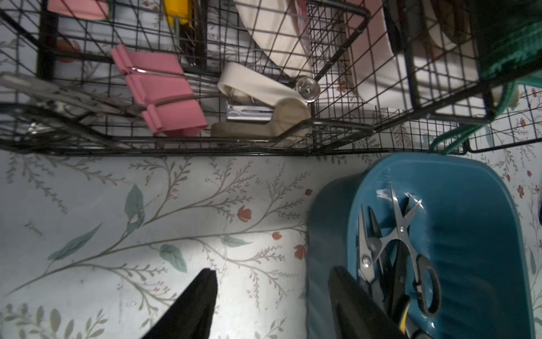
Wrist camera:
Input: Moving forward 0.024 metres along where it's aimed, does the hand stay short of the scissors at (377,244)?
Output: Yes.
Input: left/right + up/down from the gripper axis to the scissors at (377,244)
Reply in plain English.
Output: The sideways and vertical offset from the gripper's axis to the scissors at (377,244) is 0.093 metres right and 0.042 metres down.
